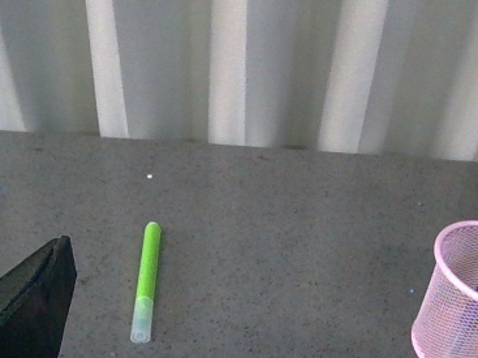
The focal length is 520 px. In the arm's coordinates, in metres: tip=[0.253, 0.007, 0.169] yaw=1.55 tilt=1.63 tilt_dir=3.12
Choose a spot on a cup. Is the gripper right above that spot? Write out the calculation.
Cup: pixel (459, 333)
Going straight down, the gripper lands: below the image
Error right in the image: about 0.158 m
Error up in the image: about 0.186 m
Image right, in the arm's axes = (cos(yaw), sin(yaw)) = (cos(1.55), sin(1.55)) = (0.021, 1.000)
Image up, in the arm's axes = (-sin(yaw), cos(yaw)) = (-1.000, 0.021)
Move = error right * image right + error up * image up = 0.158 * (0.021, 1.000) + 0.186 * (-1.000, 0.021) = (-0.183, 0.162) m
Goal = tip + move = (0.253, 0.007) + (-0.183, 0.162) = (0.070, 0.169) m
Length of the move = sqrt((-0.183)^2 + 0.162^2) = 0.244 m
Lined up (within 0.02 m)? 0.244 >= 0.02, so no
